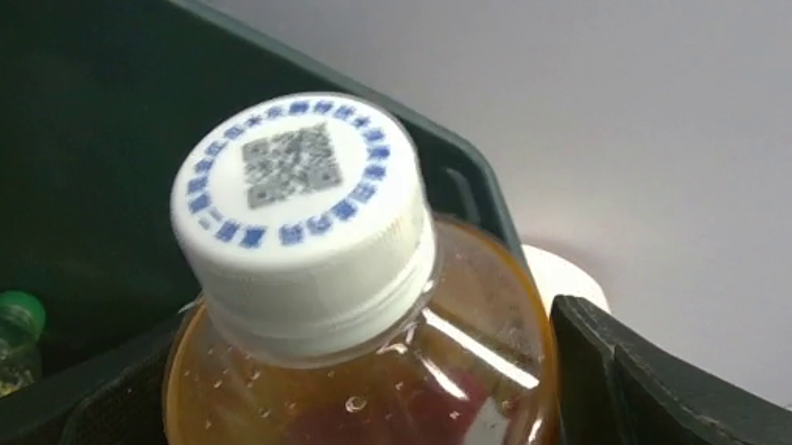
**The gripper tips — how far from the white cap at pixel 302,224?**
7.0 cm

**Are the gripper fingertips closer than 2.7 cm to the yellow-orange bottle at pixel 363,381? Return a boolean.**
False

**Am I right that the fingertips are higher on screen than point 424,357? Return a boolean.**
True

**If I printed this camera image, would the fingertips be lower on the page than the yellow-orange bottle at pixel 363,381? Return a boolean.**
False

